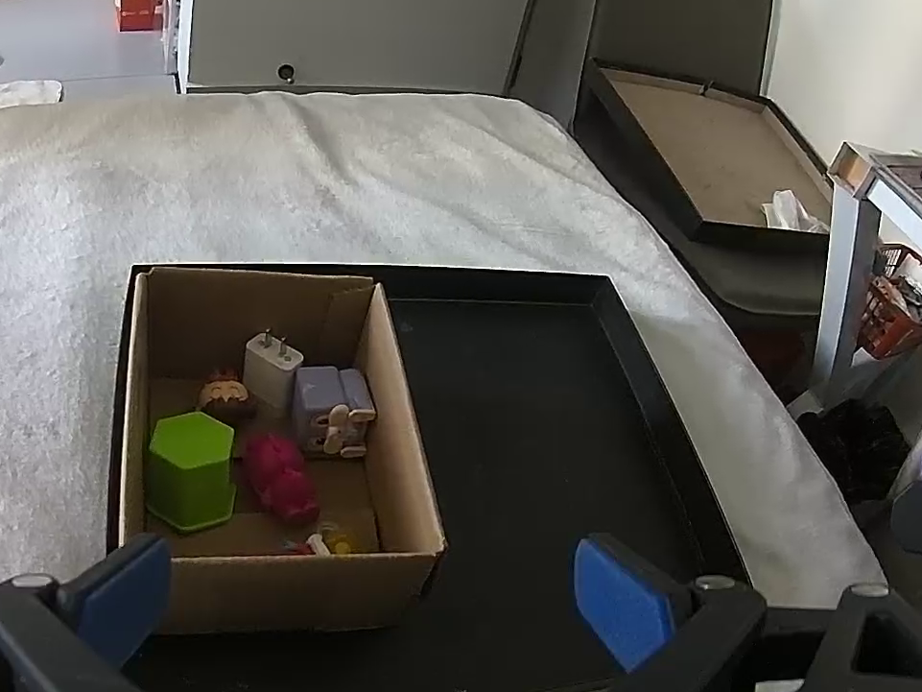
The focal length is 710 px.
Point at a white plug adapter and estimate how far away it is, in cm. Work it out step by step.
Position in the image: (272, 372)
Edges: (260, 407), (278, 338)
Size in pixels = √((278 − 260)² + (407 − 338)²) = 71 px
Physical size ≈ 4.6 cm
Distance = focal length × physical size / size in pixels = 710 × 4.6 / 71 = 46.0 cm
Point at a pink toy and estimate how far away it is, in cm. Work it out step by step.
Position in the image: (280, 478)
Edges: (260, 432), (298, 526)
Size in pixels = √((298 − 260)² + (526 − 432)²) = 101 px
Physical size ≈ 6.0 cm
Distance = focal length × physical size / size in pixels = 710 × 6.0 / 101 = 42.2 cm
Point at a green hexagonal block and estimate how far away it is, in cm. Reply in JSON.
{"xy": [189, 470], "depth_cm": 36.3}
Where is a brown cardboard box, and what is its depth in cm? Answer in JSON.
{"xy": [287, 588], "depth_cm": 31.6}
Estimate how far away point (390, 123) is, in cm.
80.9
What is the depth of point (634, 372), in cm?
55.0
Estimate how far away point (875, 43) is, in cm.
80.1
